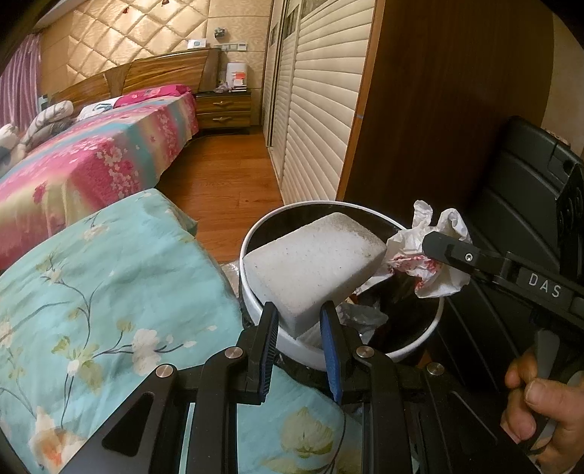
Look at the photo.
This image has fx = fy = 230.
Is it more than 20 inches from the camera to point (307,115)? Yes.
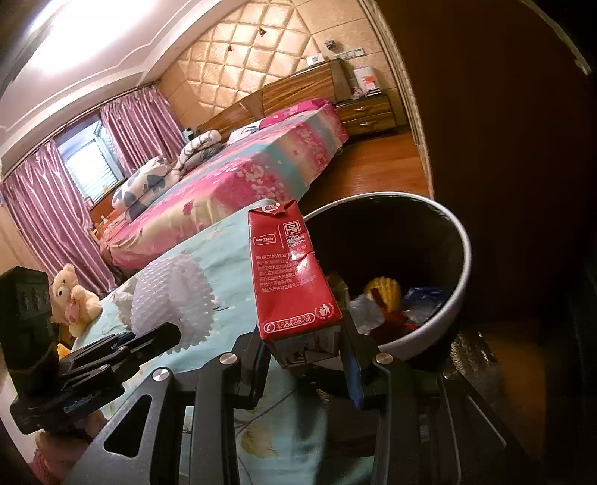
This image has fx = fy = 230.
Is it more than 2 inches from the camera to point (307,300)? Yes.
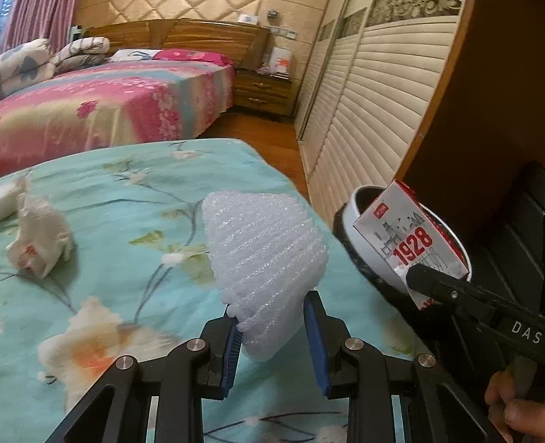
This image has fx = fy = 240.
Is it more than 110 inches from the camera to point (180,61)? No.
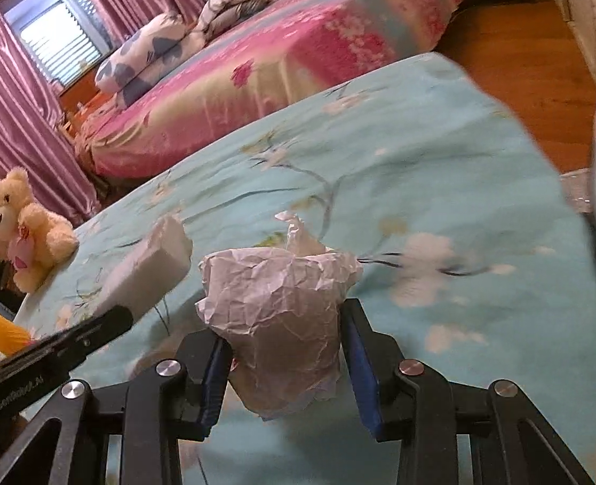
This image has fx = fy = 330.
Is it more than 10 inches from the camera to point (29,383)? No.
